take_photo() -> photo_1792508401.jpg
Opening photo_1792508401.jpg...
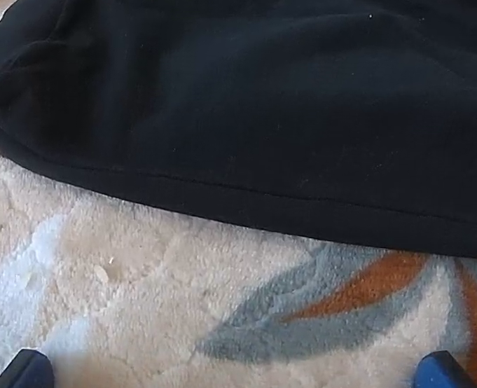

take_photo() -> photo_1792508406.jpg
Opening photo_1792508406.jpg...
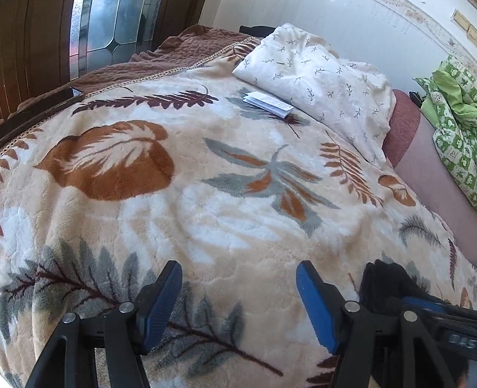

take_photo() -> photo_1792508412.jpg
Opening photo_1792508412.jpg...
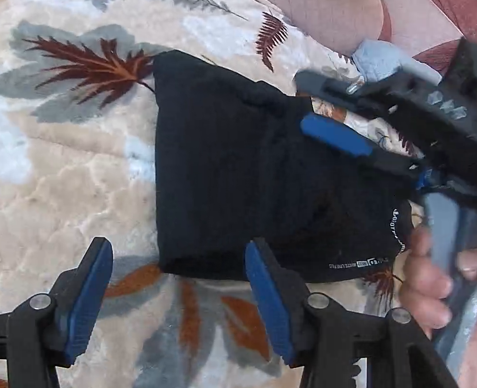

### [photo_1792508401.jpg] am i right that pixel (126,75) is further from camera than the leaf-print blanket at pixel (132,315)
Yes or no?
Yes

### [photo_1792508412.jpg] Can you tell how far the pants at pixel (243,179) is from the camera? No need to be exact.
0.19 meters

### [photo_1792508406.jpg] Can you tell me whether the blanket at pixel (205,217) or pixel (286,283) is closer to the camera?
Pixel (286,283)

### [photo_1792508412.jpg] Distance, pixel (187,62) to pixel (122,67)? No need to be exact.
0.06 meters

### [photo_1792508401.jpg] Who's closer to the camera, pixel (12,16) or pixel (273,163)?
Pixel (273,163)

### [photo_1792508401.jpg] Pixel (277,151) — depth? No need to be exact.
0.14 meters

